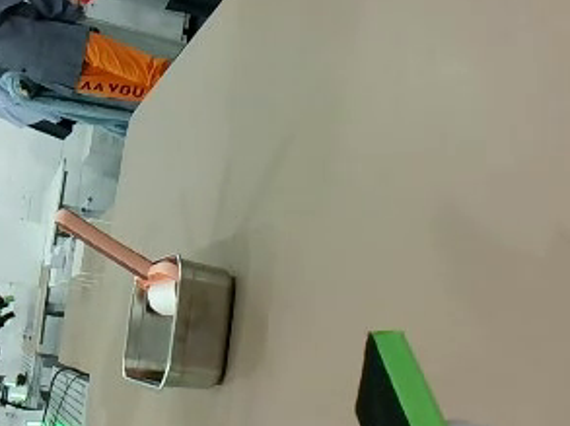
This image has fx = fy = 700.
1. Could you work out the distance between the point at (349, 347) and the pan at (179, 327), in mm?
201 mm
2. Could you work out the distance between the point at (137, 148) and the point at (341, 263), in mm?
778 mm
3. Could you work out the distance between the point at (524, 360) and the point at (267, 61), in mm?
445 mm
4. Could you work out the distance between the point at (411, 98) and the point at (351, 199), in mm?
85 mm
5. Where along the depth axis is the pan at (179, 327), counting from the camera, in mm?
596 mm
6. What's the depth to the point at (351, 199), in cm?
47.6 cm
